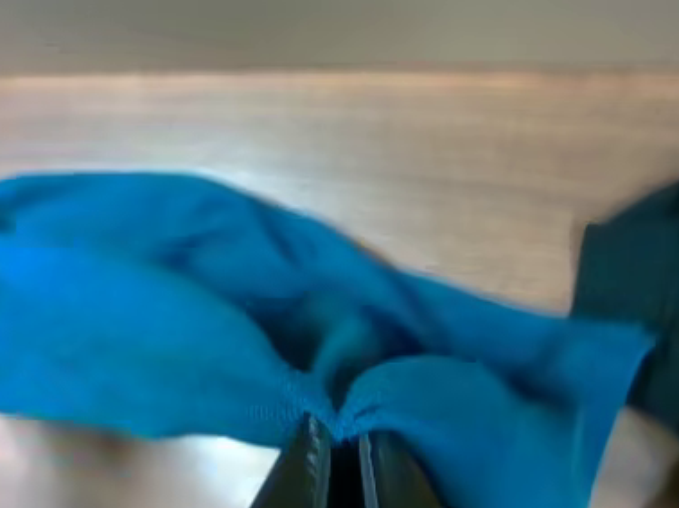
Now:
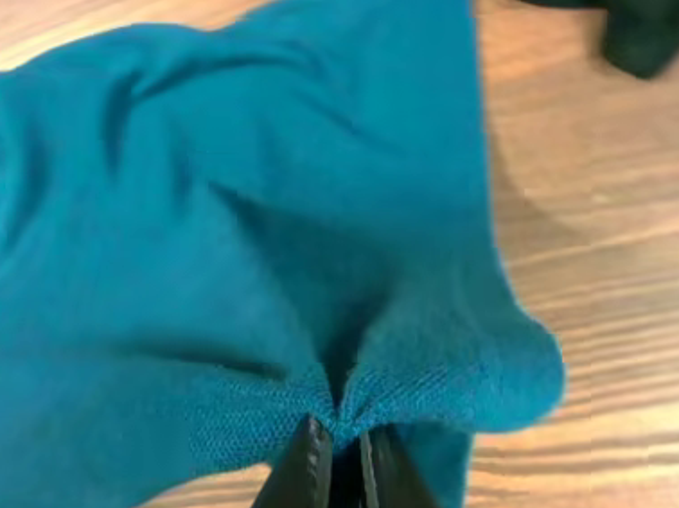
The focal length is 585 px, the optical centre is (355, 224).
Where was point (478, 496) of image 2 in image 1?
out of view
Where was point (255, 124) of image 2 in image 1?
out of view
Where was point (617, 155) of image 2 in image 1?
out of view
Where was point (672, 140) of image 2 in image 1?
out of view
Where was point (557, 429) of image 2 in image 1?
out of view
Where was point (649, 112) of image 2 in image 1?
out of view
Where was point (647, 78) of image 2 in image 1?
out of view
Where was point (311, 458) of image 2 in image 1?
on the gripper
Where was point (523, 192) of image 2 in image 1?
out of view
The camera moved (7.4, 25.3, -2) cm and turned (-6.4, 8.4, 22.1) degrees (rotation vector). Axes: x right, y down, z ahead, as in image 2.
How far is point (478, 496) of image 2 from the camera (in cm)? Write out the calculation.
Same point in image 1: out of view, so can't triangulate
Depth by eye ≈ 37.6 cm
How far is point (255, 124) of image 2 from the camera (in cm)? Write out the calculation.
Same point in image 1: out of view, so can't triangulate
Depth by eye ≈ 42.4 cm
